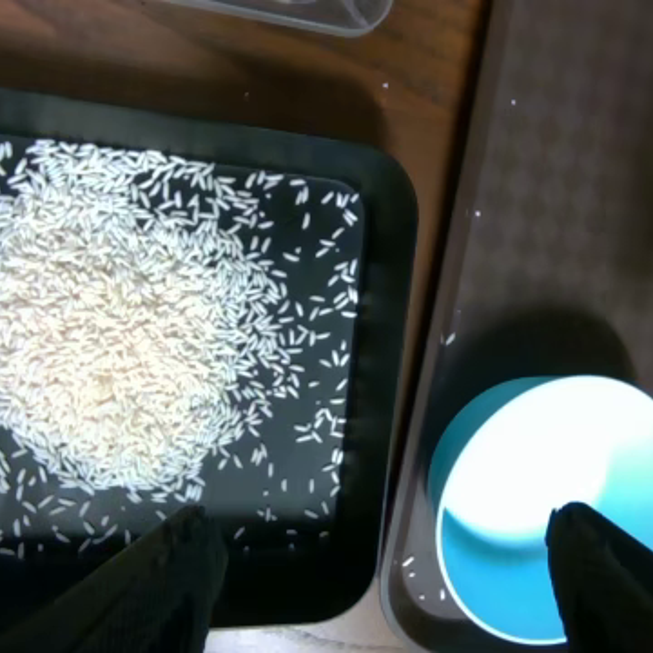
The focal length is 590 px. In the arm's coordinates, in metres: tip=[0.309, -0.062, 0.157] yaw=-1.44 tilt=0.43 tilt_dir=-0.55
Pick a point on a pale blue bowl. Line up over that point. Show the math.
Pale blue bowl: pixel (552, 443)
Where the gripper would land: (268, 359)
Offset right in the image ≈ 0.135 m
Offset up in the image ≈ -0.046 m
Image right, in the arm's axes = (cos(yaw), sin(yaw)) = (cos(-1.44), sin(-1.44)) = (0.130, -0.991)
Image up, in the arm's axes = (-sin(yaw), cos(yaw)) = (0.991, 0.130)
Move = offset right · image right + offset up · image up = 0.135 · (0.130, -0.991) + (-0.046) · (0.991, 0.130) = (-0.028, -0.140) m
Goal = tip + move = (0.309, -0.062) + (-0.028, -0.140) = (0.281, -0.202) m
Distance to move = √((-0.028)² + (-0.140)²) = 0.143 m
Already lined up (within 0.02 m)? 0.143 ≥ 0.02, so no
